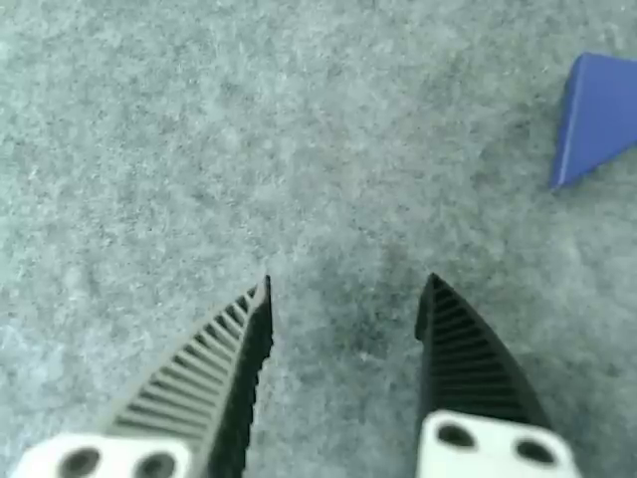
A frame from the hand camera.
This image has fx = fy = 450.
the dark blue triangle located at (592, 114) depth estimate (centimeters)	14.7
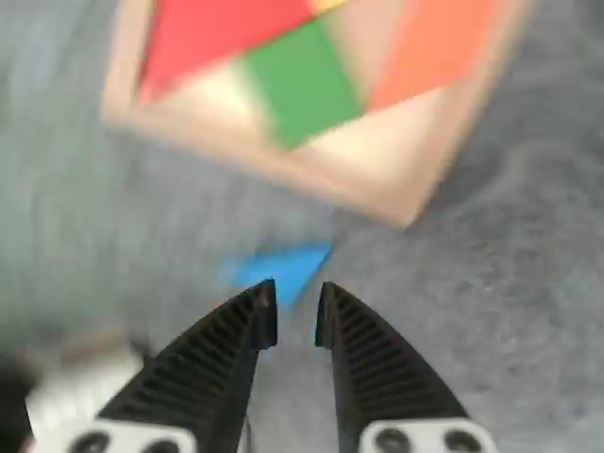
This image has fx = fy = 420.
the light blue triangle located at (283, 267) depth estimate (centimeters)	17.6
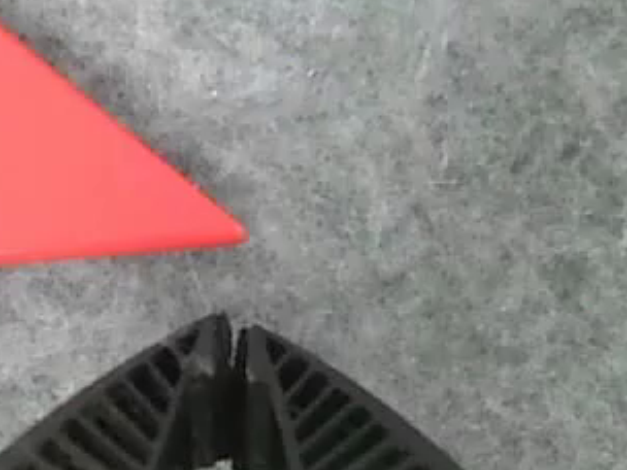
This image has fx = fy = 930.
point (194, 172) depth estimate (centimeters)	13.8
